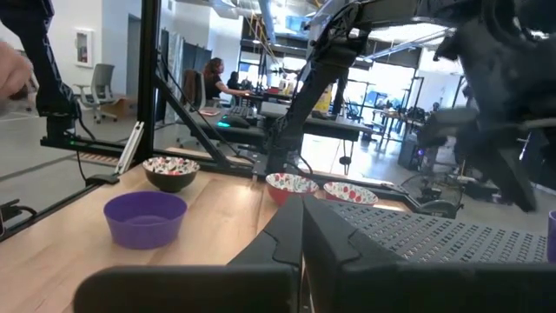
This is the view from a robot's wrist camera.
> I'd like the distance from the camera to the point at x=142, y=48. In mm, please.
685 mm.
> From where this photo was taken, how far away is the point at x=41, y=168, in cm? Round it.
250 cm.
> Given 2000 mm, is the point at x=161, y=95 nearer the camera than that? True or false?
True.
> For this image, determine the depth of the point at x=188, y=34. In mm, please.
4597 mm.
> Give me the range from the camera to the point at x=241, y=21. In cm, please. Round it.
455 cm.
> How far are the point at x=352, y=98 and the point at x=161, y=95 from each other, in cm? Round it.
393 cm.
